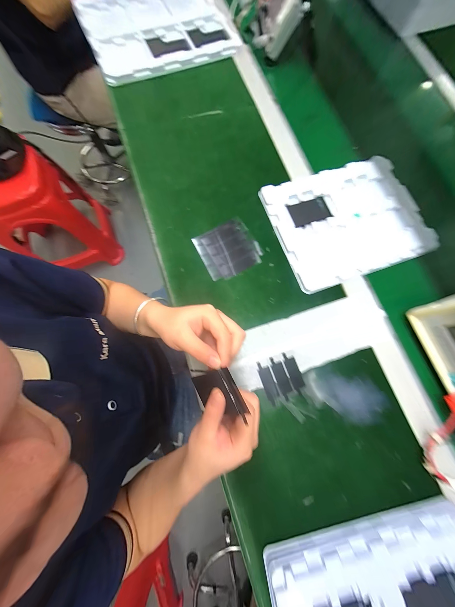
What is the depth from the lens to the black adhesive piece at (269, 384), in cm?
30.8
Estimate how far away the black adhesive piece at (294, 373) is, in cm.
31.2
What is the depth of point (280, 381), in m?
0.31
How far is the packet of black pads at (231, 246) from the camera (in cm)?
35.3
